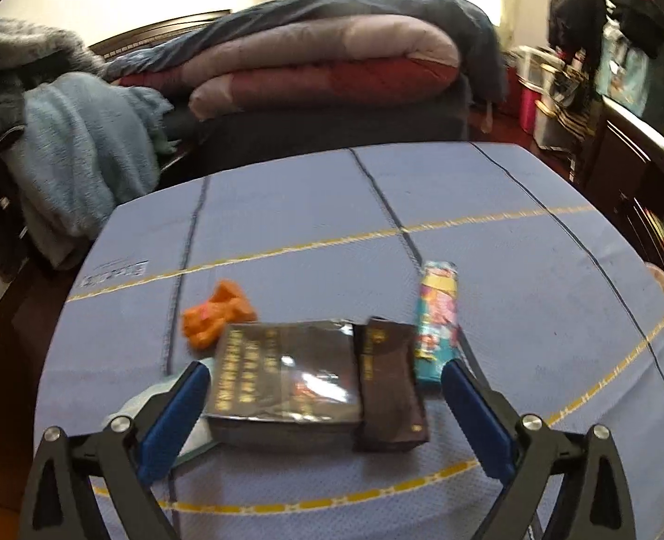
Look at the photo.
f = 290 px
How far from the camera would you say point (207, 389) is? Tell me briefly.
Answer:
Depth: 10.0 cm.
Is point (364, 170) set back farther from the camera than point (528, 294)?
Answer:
Yes.
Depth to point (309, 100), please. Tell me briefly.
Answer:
Close to 43.8 cm.
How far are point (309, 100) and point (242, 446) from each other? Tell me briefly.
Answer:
The distance is about 50.1 cm.
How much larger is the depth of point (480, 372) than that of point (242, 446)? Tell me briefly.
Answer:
About 2.1 cm.
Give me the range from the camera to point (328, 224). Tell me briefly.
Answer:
About 21.8 cm.
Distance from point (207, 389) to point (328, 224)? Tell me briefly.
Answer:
It comes to 15.2 cm.
